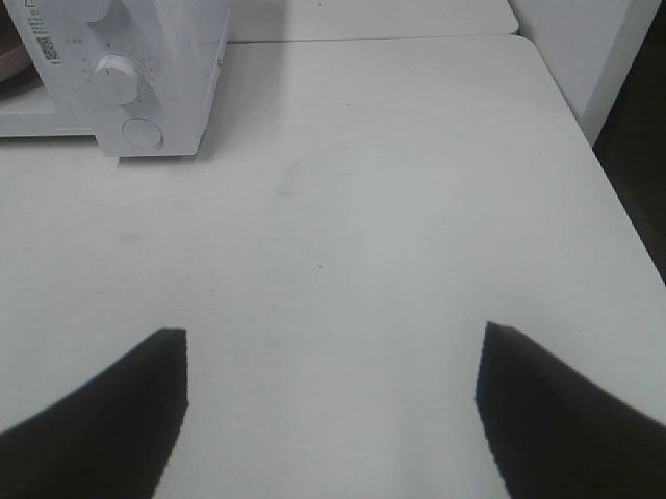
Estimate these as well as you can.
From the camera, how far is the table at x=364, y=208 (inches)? 19.2in.
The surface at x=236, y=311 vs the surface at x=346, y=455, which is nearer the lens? The surface at x=346, y=455, by the look of it.
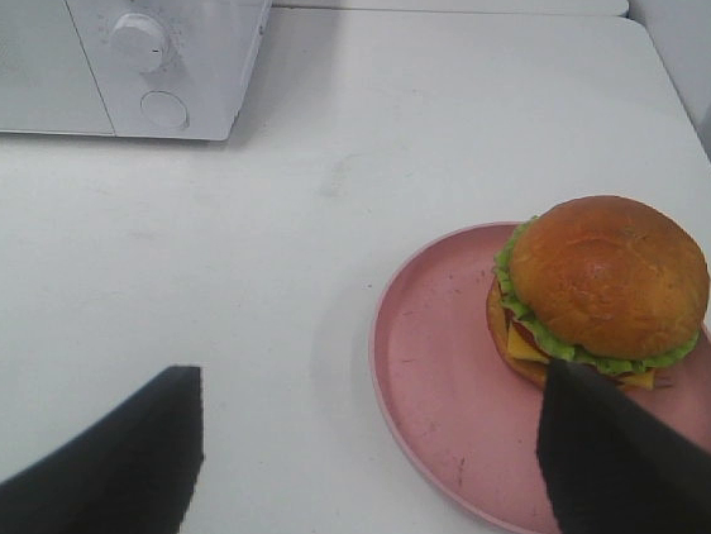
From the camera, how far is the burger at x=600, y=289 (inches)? 12.9in.
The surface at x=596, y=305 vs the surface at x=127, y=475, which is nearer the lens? The surface at x=127, y=475, by the look of it.
